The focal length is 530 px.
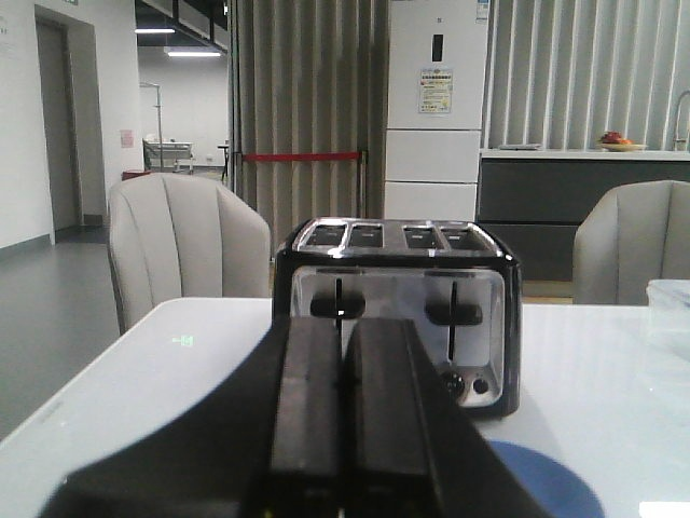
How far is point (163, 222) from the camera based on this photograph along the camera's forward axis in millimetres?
1527

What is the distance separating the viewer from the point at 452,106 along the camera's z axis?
3241 millimetres

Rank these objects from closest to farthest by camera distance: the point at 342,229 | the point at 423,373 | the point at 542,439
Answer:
the point at 423,373
the point at 542,439
the point at 342,229

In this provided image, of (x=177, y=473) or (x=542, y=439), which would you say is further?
(x=542, y=439)

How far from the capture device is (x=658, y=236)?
162.0 cm

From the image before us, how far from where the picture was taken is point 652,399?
0.606 m

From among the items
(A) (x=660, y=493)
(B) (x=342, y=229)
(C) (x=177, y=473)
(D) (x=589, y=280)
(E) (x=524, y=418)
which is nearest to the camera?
(C) (x=177, y=473)

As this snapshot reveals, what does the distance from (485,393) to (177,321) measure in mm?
504

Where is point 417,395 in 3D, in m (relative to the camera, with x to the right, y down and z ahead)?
(0.012, 0.027, 0.089)

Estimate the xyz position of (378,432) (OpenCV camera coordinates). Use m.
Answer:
(0.005, 0.029, 0.079)

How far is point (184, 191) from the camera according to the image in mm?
1602

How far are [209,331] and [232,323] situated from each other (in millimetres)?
45

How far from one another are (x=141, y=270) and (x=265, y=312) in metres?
0.687

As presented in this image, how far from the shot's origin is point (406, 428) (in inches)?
3.14

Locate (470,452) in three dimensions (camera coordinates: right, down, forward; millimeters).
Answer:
(18, 31, 75)

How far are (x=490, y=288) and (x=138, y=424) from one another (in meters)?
0.379

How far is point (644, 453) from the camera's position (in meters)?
0.503

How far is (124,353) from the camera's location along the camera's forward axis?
70.7cm

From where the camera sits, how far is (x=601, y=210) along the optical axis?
1.640 m

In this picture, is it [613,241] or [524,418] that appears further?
[613,241]

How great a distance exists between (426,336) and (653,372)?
0.344 m

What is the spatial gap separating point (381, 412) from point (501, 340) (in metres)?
0.476

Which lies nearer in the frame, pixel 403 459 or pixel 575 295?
pixel 403 459
